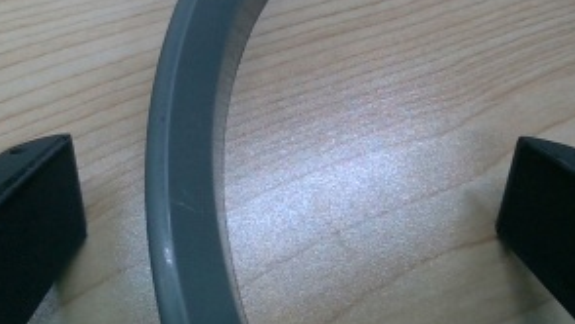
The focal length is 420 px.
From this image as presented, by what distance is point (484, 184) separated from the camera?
104mm

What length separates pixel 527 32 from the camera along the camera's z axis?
0.122 meters

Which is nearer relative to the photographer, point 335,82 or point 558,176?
point 558,176

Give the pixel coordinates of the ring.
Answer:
[182, 217]

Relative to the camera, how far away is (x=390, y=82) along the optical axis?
11.3cm

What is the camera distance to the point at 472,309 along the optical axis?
92 mm

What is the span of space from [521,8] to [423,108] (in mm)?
48

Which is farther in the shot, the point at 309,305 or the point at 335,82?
the point at 335,82

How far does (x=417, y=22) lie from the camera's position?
121 millimetres

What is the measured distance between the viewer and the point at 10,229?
6.1cm

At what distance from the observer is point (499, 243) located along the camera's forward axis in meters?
0.098

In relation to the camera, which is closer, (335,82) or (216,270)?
(216,270)

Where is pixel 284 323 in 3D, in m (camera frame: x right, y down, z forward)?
(-0.001, 0.033, 0.088)

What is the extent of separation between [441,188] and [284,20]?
0.061 m

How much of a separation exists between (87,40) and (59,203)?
5.7 cm

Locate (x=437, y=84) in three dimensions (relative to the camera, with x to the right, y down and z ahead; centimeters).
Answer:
(3.9, -2.0, 11.3)

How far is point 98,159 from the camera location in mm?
99

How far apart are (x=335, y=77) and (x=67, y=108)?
69 millimetres
